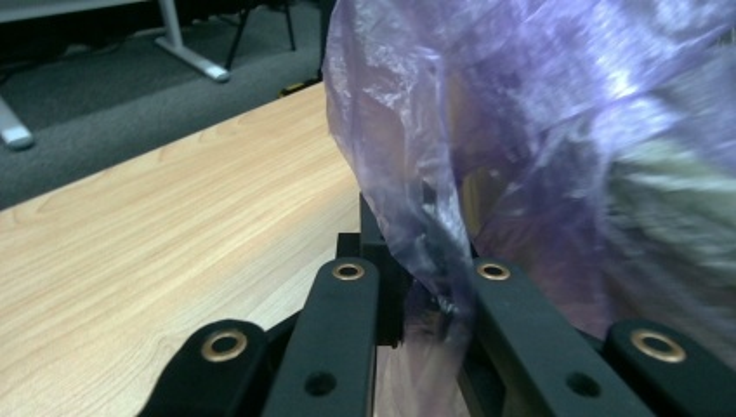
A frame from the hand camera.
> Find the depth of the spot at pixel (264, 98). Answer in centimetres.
164.5 centimetres
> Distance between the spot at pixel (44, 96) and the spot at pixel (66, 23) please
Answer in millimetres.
396 millimetres
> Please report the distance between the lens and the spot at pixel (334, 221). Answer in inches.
12.2 inches
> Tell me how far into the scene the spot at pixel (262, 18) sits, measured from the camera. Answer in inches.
89.1 inches
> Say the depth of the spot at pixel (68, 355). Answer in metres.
0.208 metres
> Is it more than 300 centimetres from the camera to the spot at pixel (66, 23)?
No
